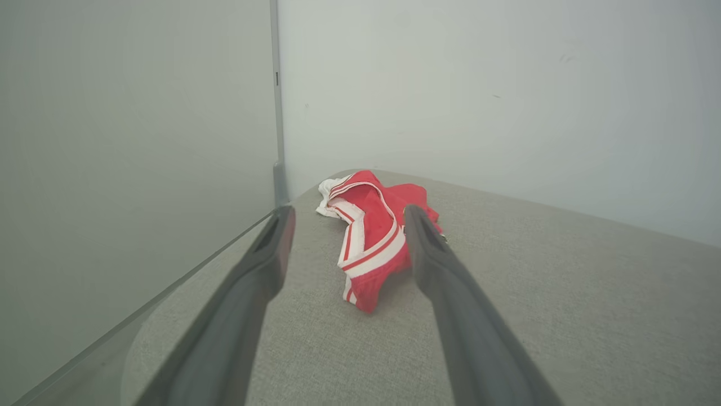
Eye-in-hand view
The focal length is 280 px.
From where the camera is, is the garment at (372, 237) the more distant one compared to the spot at (459, 207)? Write 1 for yes and 0 for no. Answer: 0
Which is farther away in this picture, the spot at (561, 369) or the spot at (521, 321)? Answer: The spot at (521, 321).
How far is the spot at (611, 316) from me, looking through this camera? Round it. Answer: 0.26 m.
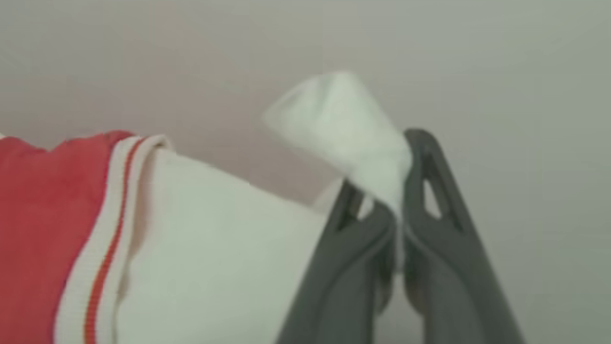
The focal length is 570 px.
Which is farther away in this picture, the spot at (328, 50) or the spot at (515, 272)? Answer: The spot at (515, 272).
How far is the spot at (189, 140) from me, looking through this camera? Round it. Answer: 0.35 m.
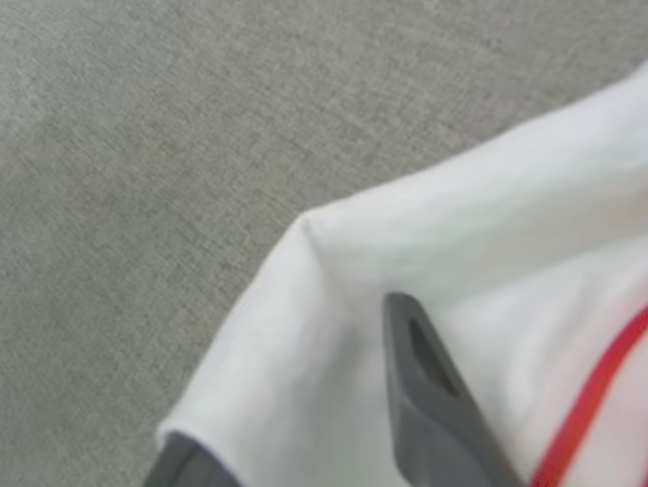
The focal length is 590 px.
Which is farther away in this picture, the spot at (352, 79) or the spot at (52, 82)? Answer: The spot at (52, 82).
How far is the spot at (374, 94) from me, looking through this camera? Round it. Answer: 0.16 m.
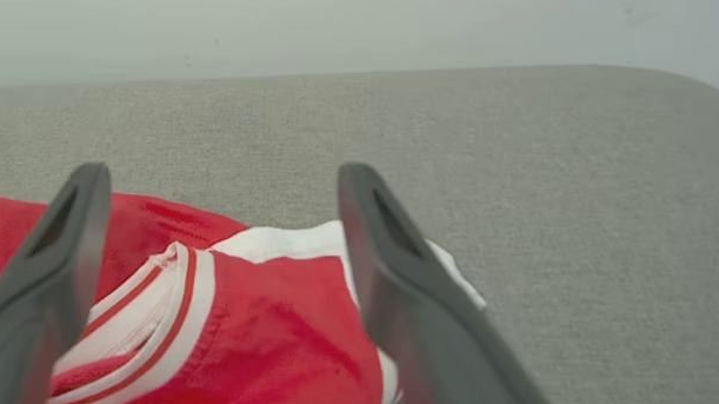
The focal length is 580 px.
Which is farther away in this picture, the garment at (127, 402) or the spot at (239, 72)? Answer: The spot at (239, 72).
How far is the spot at (587, 229) from me, looking through this camera? Round it. Answer: 0.35 m.
